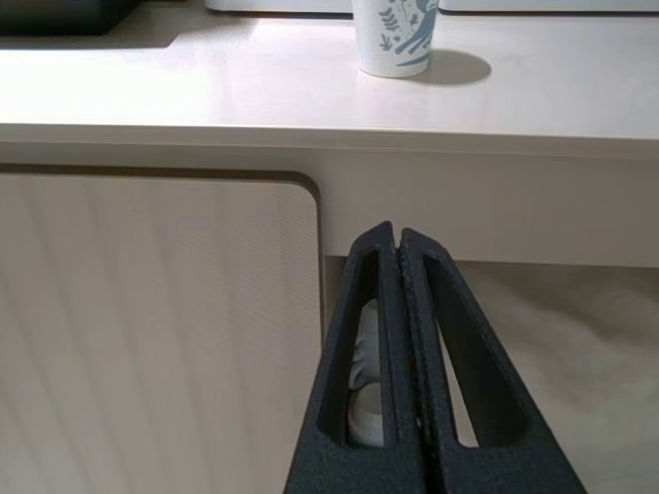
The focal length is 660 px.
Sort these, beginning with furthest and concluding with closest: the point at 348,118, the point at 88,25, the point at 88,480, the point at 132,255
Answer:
the point at 88,480 → the point at 88,25 → the point at 132,255 → the point at 348,118

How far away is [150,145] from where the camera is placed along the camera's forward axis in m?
0.439

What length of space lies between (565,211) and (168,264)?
28.3 centimetres

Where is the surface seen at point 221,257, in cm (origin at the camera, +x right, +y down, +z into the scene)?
(-7.7, 0.7, 48.1)

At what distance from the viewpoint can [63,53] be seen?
1.781 ft

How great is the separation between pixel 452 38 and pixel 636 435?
46.4cm

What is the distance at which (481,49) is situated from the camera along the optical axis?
540mm

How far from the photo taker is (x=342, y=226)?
47.5 centimetres

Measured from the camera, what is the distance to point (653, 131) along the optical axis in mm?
418

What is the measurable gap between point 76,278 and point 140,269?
53 mm

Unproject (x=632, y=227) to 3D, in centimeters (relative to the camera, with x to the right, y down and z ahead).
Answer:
(20.9, -1.3, 45.3)

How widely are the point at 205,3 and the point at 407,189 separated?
302mm

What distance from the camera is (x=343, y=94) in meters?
0.467

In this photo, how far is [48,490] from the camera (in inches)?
26.90

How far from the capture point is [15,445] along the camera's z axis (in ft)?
2.100

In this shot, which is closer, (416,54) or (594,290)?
(416,54)

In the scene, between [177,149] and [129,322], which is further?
[129,322]

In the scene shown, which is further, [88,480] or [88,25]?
[88,480]

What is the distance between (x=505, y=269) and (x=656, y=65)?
0.295m

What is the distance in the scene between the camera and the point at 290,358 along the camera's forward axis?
539 millimetres

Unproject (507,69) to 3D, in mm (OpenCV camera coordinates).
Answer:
(134, -134, 503)

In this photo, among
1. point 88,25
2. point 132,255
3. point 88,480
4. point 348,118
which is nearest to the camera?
point 348,118

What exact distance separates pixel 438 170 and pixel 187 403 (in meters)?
0.307
